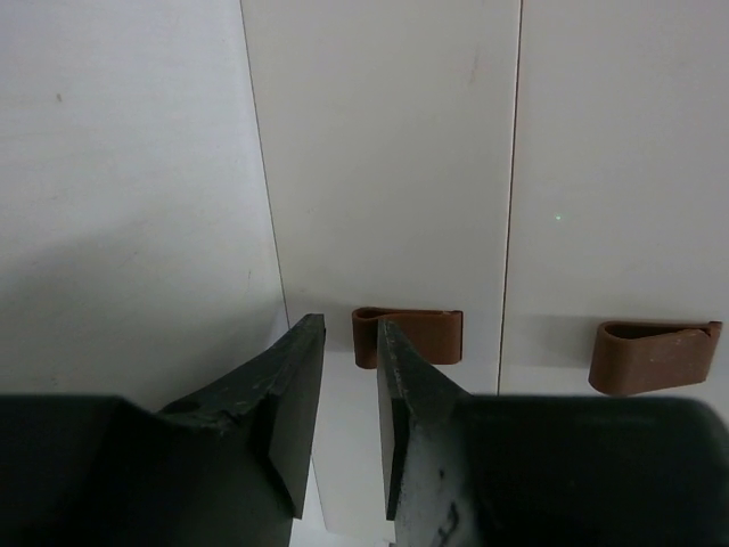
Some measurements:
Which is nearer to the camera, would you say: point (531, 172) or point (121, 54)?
Between point (121, 54) and point (531, 172), the nearer to the camera turns out to be point (121, 54).
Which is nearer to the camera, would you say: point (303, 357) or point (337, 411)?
Between point (337, 411) and point (303, 357), the nearer to the camera turns out to be point (303, 357).
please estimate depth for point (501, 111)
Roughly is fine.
Measured from the camera, point (501, 111) is 0.12 m away.
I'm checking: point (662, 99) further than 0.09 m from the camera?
yep
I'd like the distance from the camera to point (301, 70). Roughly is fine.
Point (301, 70) appears at a camera distance of 0.13 m.
